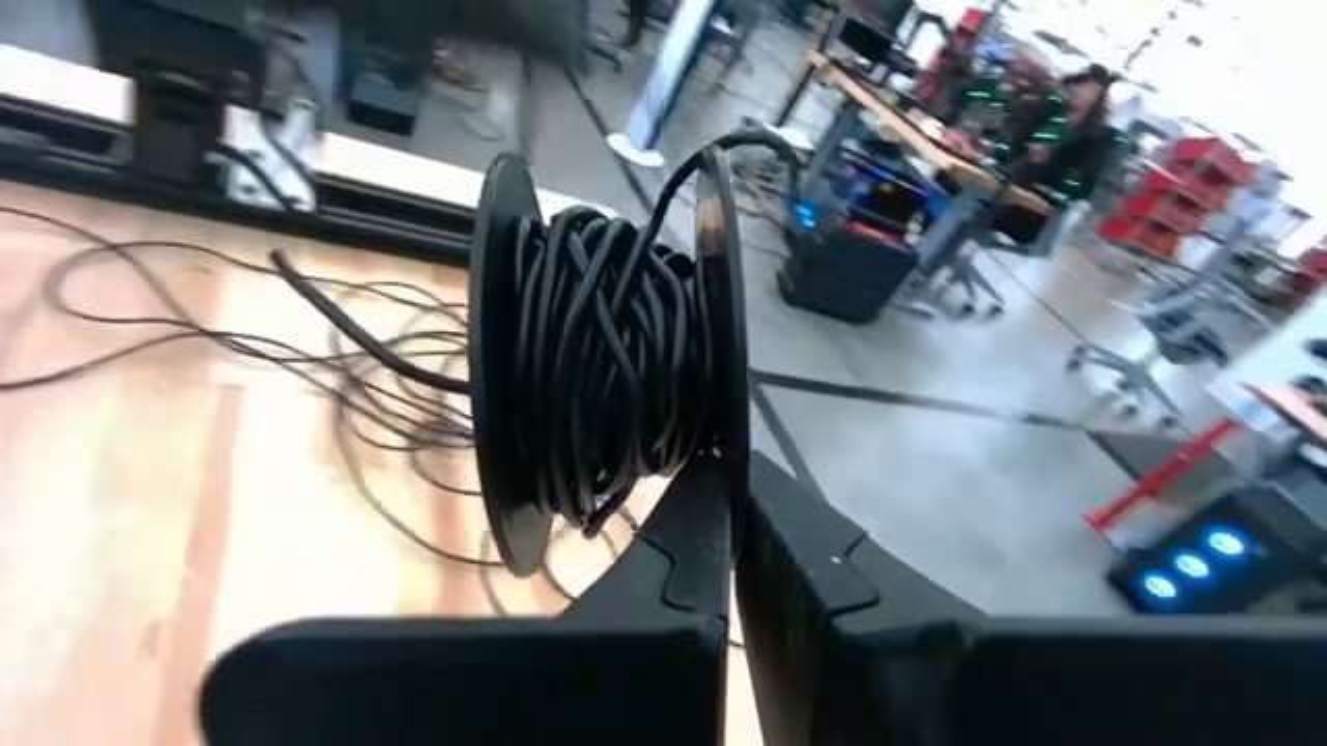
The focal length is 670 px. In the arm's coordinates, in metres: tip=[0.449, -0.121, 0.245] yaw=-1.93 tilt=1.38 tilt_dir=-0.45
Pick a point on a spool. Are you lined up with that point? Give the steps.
Spool: at (509, 519)
Going straight down, the gripper lands: below the image
Gap right in the image: about -0.030 m
Gap up in the image: about -0.007 m, ignoring height (the point only appears above the landing spot because of the viewpoint)
Image right, in the arm's axes = (cos(yaw), sin(yaw)) = (cos(-1.93), sin(-1.93)) = (-0.352, -0.936)
Image up, in the arm's axes = (-sin(yaw), cos(yaw)) = (0.936, -0.352)
Move = gap right * image right + gap up * image up = -0.030 * (-0.352, -0.936) + (-0.007) * (0.936, -0.352) = (0.004, 0.031) m
Goal = tip + move = (0.449, -0.121) + (0.004, 0.031) = (0.453, -0.090) m
Distance to move = sqrt(0.004^2 + 0.031^2) = 0.031 m
Lined up (within 0.02 m)? 0.031 >= 0.02, so no
